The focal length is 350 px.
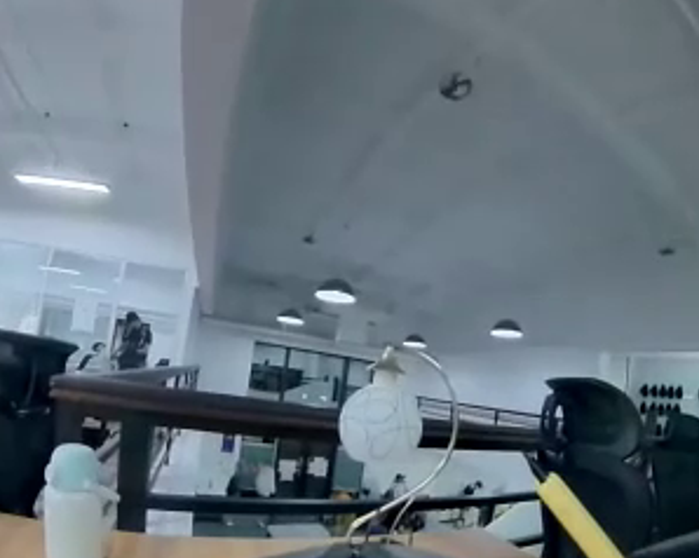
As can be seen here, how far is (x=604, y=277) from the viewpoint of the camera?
4393mm

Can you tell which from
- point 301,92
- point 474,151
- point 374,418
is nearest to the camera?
point 374,418

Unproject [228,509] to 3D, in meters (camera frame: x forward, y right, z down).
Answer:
(0.632, -0.270, 0.487)

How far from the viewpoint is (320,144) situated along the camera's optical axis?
3.255 m

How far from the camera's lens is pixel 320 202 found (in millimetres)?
4063

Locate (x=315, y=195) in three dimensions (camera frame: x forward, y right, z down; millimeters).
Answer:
(3971, -371, -922)

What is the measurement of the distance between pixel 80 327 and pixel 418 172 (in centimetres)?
421.4

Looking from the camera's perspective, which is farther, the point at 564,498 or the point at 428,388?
the point at 428,388

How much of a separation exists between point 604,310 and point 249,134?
5.065 metres

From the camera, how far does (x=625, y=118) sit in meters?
2.372

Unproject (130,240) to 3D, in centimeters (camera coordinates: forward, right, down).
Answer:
(419.9, -276.0, -59.6)

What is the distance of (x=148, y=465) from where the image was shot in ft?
1.996

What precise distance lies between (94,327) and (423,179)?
4122 mm

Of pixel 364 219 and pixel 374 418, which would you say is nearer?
pixel 374 418

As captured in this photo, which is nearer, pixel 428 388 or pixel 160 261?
pixel 160 261

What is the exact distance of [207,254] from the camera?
340.2 centimetres

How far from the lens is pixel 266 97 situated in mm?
2779

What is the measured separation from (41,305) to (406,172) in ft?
14.588

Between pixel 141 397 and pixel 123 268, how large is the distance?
4262 mm

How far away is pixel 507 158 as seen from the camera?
310.5 cm

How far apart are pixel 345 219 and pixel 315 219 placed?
37.1cm

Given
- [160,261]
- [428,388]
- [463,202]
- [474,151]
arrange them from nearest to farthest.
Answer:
1. [474,151]
2. [463,202]
3. [160,261]
4. [428,388]

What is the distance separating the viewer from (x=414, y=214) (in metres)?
4.108
